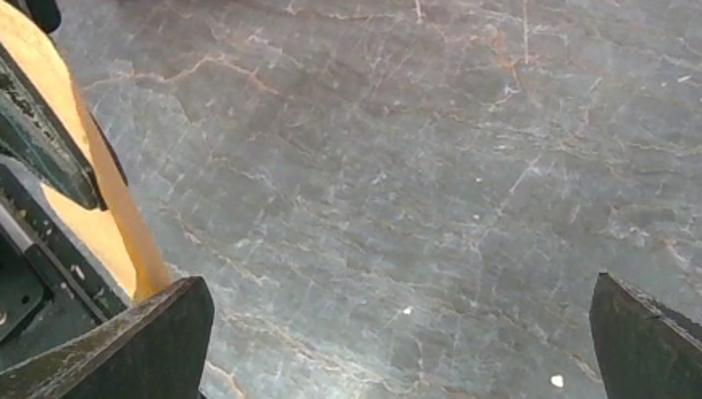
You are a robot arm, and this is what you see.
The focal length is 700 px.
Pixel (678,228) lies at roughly 39.5 centimeters from the camera.
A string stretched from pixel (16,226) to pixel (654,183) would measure 45.7 centimeters.
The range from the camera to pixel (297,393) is 42.6 centimeters.
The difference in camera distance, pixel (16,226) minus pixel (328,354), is 11.3 centimeters.
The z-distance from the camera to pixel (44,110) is 16.6 centimeters.
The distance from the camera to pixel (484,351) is 40.2 centimeters.
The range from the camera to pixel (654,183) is 41.1 centimeters.
